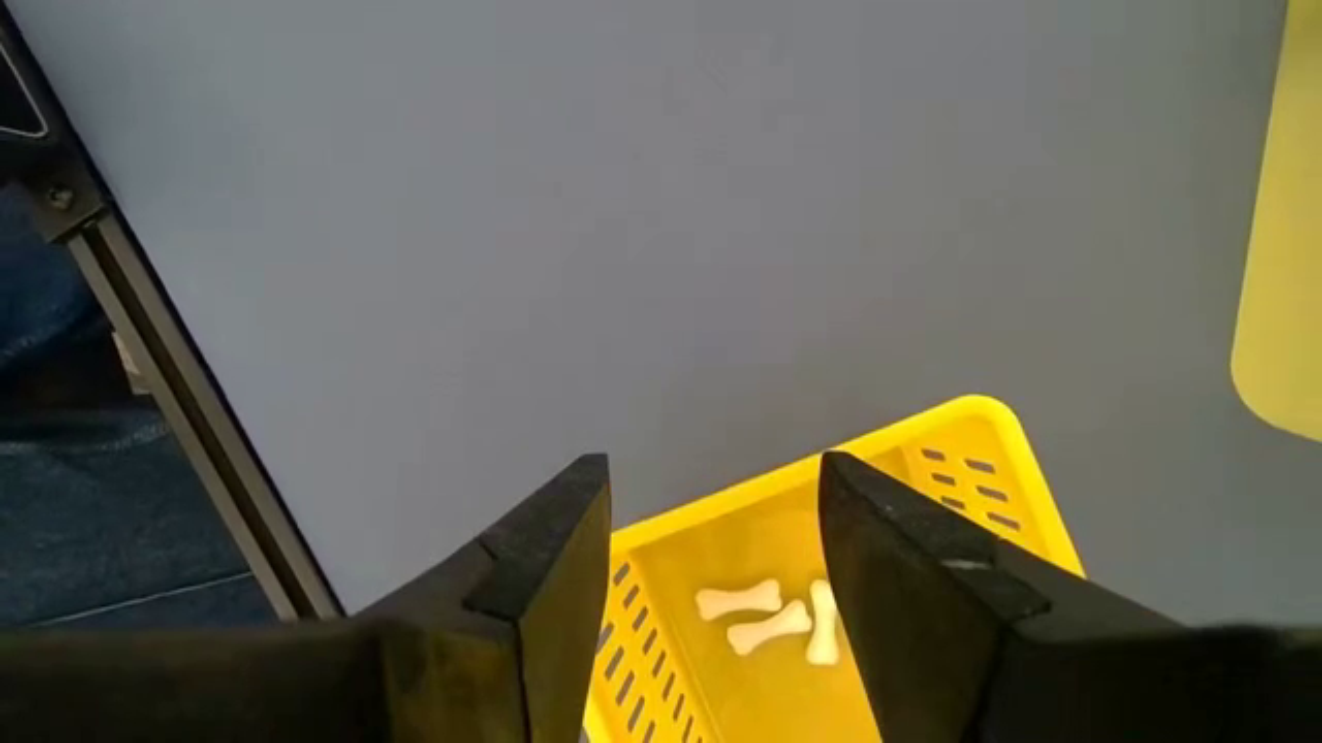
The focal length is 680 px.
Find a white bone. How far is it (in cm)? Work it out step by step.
Location: (792, 622)
Opposite edges: (732, 644), (807, 613)
Span in the image = sqrt((807 - 732)**2 + (644 - 613)**2) = 81 px
Actual span ~ 2.4 cm
Depth = focal length * actual span / span in the image = 680 * 2.4 / 81 = 20.1 cm
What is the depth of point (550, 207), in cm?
20.5
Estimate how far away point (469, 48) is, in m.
0.204
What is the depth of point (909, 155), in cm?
19.2
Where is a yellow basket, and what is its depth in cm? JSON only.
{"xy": [686, 692], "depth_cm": 20.4}
